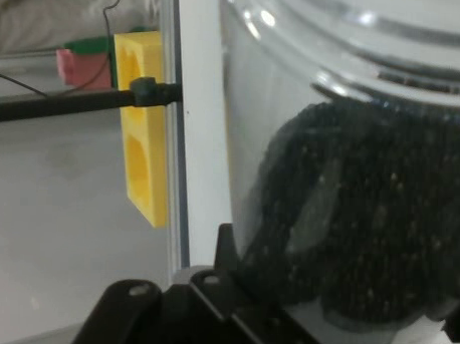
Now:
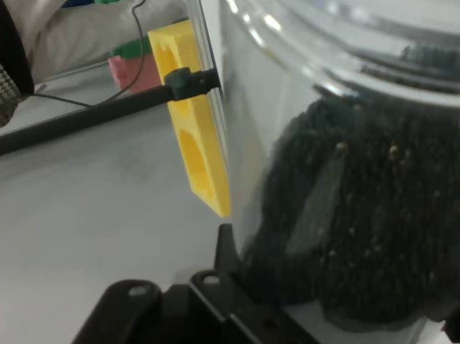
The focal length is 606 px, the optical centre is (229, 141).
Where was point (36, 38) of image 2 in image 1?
out of view
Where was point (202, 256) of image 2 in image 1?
[124, 263]
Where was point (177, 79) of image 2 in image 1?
[142, 87]
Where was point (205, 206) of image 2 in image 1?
[134, 214]
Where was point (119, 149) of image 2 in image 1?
[54, 143]
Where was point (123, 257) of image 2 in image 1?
[42, 252]
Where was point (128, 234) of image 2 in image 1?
[50, 229]
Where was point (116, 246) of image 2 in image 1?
[36, 239]
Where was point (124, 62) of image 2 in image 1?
[73, 57]
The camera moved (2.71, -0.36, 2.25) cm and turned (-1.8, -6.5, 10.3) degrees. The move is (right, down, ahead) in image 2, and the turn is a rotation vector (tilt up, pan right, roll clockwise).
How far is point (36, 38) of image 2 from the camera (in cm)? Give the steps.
Same point in image 1: out of view, so can't triangulate
Depth ≈ 181.7 cm
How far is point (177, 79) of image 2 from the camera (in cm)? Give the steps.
Same point in image 1: (142, 87)
Lens distortion: small
With the camera's turn undone = (142, 87) rotated by (1.8, 6.5, -10.3) degrees = (201, 79)
Disparity in x = 201 − 177 = 24 px
Pixels from centre = 201 − 229 = -28 px
Depth = (focal length × move right − pixels from centre × move ahead) / disparity = (606 × 2.71 − (-28) × 2.25) / 24 = (1642.26 − (-63)) / 24 = 1705.26 / 24 = 71.1 cm
